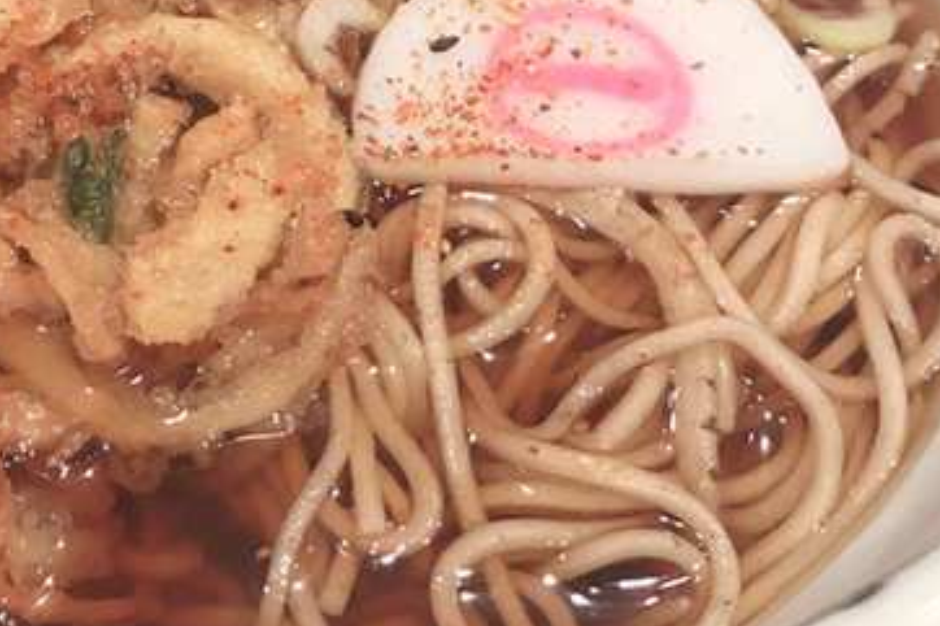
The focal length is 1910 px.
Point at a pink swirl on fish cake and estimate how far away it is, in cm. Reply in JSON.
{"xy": [585, 81], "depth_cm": 20.7}
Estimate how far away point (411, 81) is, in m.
0.208
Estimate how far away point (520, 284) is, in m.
0.205
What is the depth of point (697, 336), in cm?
19.8
